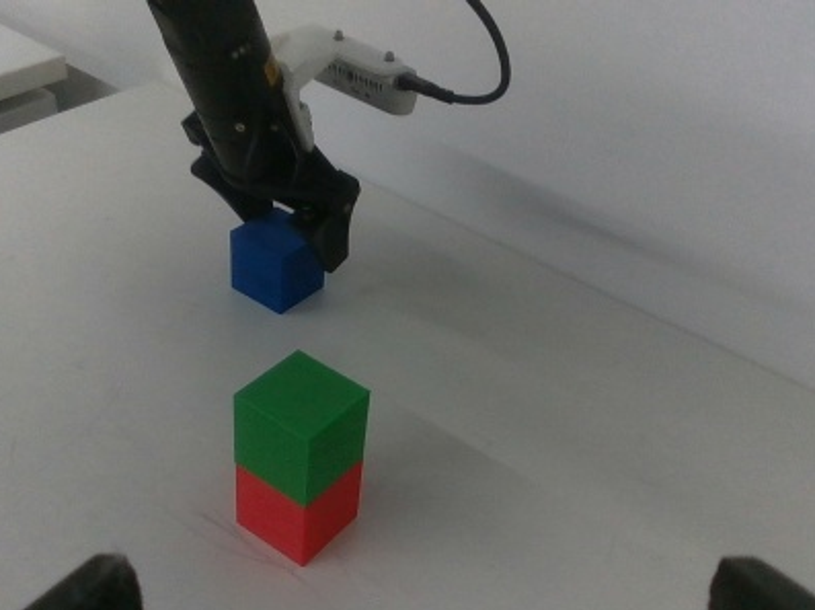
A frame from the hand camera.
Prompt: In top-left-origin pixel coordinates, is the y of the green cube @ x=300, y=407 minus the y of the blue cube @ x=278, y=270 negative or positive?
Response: positive

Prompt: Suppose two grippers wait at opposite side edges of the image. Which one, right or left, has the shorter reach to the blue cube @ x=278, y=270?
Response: left

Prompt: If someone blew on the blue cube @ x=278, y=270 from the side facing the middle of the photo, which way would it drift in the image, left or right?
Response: left

